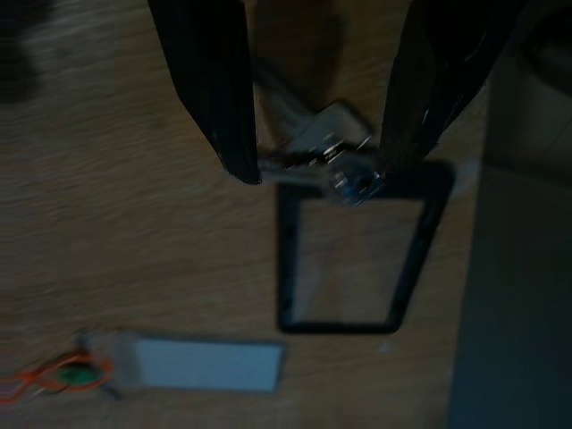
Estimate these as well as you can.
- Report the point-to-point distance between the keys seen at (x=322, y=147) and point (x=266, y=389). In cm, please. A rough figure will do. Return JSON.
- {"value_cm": 18}
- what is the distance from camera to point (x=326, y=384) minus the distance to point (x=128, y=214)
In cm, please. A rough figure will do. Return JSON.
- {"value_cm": 9}
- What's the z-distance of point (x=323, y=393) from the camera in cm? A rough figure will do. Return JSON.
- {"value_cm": 24}
